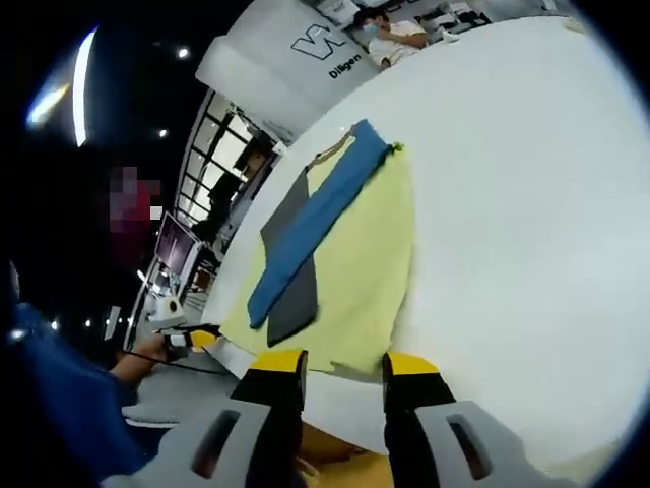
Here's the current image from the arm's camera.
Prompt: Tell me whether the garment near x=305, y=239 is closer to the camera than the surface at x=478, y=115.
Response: no

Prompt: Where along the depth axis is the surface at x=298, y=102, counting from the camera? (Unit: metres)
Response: I'd estimate 2.192m.

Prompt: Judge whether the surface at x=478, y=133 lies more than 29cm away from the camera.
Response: no

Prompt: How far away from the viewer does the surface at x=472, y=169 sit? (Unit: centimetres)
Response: It's 14.4cm away.

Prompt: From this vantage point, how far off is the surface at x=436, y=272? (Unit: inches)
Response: It's roughly 5.1in from the lens.

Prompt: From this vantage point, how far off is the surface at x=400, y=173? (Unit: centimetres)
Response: 20.5cm from the camera.

